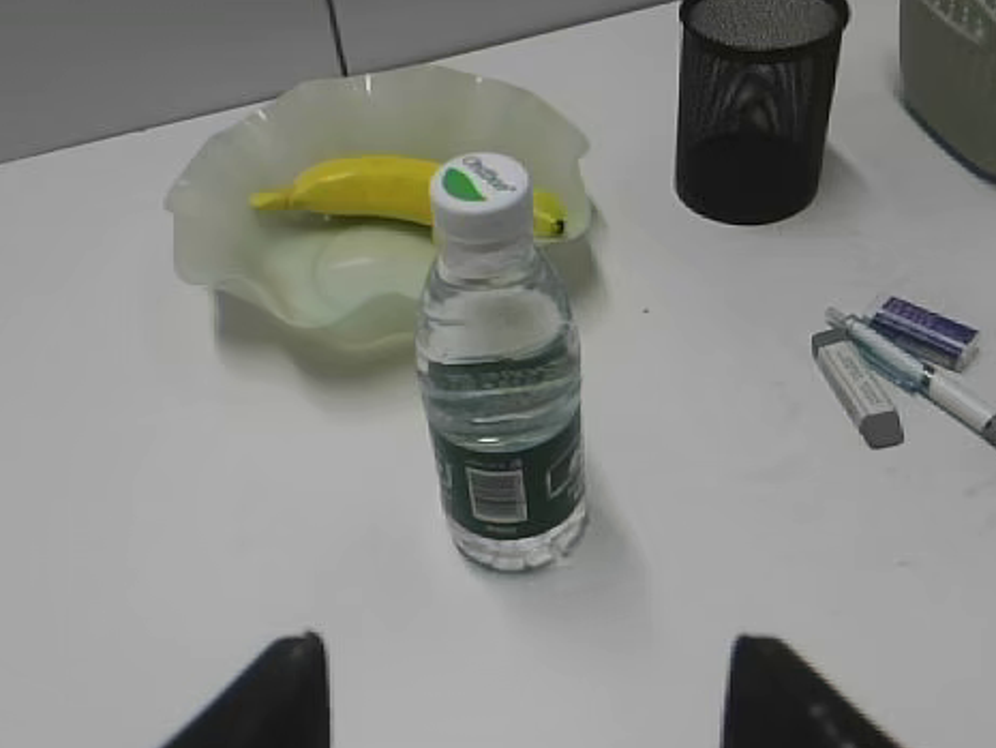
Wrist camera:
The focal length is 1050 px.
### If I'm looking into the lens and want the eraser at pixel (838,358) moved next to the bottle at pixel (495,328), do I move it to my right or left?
right

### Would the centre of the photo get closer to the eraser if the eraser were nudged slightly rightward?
no

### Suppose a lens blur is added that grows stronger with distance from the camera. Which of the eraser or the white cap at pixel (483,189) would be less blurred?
the white cap

